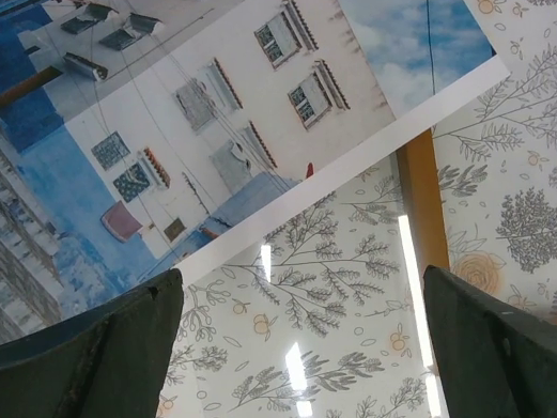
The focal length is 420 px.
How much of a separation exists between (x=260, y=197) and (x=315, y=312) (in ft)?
0.293

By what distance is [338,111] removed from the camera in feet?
0.919

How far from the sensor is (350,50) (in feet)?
0.918

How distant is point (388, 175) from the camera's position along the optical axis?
294 millimetres

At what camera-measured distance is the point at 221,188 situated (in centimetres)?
28.4

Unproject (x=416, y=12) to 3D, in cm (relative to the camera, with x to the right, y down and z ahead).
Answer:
(9.0, -12.8, 27.1)

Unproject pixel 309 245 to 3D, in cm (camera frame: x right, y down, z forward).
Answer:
(2.2, 2.5, 29.0)

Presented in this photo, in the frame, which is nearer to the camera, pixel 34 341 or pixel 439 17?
pixel 34 341

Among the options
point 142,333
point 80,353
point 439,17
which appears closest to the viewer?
point 80,353

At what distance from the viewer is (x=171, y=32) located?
11.06 inches

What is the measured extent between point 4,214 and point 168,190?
0.329 ft

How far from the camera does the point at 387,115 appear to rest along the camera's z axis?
0.894ft

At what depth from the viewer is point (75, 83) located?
0.904 ft

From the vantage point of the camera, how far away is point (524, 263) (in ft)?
0.995

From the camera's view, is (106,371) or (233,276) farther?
(233,276)

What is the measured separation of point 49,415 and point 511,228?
314mm

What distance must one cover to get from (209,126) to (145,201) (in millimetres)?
64

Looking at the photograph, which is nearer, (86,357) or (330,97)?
(86,357)

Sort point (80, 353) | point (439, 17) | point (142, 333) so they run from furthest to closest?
1. point (439, 17)
2. point (142, 333)
3. point (80, 353)

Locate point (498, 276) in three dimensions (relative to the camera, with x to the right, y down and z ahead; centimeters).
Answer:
(16.6, 5.1, 30.2)

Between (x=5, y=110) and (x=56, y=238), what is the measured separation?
0.277ft

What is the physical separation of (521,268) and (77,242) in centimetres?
31.5

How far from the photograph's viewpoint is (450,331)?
0.392 feet
